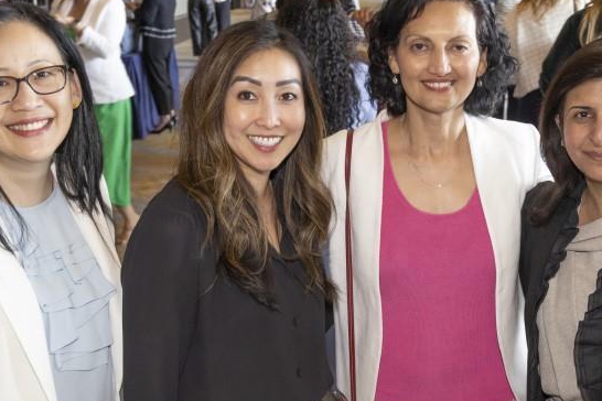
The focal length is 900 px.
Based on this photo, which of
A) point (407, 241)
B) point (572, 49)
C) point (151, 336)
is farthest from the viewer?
point (572, 49)

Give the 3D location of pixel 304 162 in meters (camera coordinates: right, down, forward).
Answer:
(0.01, -0.07, 1.75)

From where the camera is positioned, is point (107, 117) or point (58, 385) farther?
point (107, 117)

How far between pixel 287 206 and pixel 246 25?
35cm

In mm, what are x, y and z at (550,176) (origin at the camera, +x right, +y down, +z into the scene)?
(546, -52, 1940)

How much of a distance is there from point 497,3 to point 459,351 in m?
7.38

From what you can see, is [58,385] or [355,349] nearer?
[58,385]

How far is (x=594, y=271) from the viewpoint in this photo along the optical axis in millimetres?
1606

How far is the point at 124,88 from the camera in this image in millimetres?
5701

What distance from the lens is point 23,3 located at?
1.59 meters

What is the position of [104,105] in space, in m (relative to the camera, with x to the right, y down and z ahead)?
(-1.23, -0.60, 5.71)

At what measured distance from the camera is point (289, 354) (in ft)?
5.26

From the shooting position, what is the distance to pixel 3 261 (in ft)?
4.89

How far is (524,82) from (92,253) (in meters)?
4.64

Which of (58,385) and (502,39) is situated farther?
(502,39)

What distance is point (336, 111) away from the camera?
3.08 m

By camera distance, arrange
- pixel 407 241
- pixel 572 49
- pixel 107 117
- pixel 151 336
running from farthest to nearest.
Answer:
pixel 107 117 → pixel 572 49 → pixel 407 241 → pixel 151 336

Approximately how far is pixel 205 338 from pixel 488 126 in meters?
0.81

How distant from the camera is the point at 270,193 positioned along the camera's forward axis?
1739 mm

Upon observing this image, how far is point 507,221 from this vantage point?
182cm

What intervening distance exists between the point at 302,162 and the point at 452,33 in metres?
0.43

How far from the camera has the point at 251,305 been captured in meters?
1.56

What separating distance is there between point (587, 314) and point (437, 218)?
38cm
